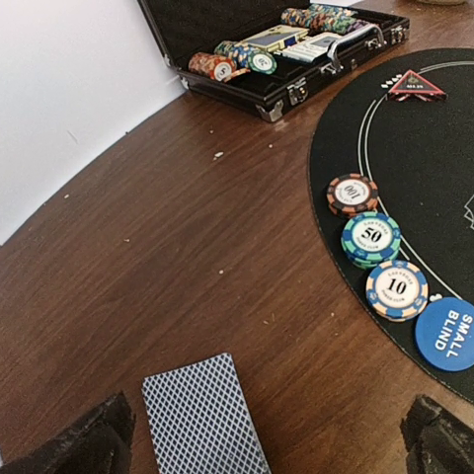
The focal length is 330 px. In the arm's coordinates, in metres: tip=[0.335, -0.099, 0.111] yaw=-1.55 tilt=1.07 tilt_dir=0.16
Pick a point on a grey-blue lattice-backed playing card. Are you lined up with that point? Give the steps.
Grey-blue lattice-backed playing card: at (201, 427)
Spot straight below the gripper: (311, 436)
Gap right in the picture ≈ -0.060 m
Gap up in the picture ≈ 0.004 m
Picture right, in the arm's axes = (cos(yaw), sin(yaw)) = (cos(-1.55), sin(-1.55)) = (0.021, -1.000)
Picture up, in the arm's axes = (-sin(yaw), cos(yaw)) = (1.000, 0.021)
Move = gap right · picture right + gap up · picture up = -0.060 · (0.021, -1.000) + 0.004 · (1.000, 0.021) = (0.003, 0.060) m
Target = tip + move = (0.335, -0.099) + (0.003, 0.060) = (0.338, -0.039) m
Distance to move = √(0.003² + 0.060²) = 0.060 m
Lined up (within 0.02 m)? 0.060 ≥ 0.02, so no
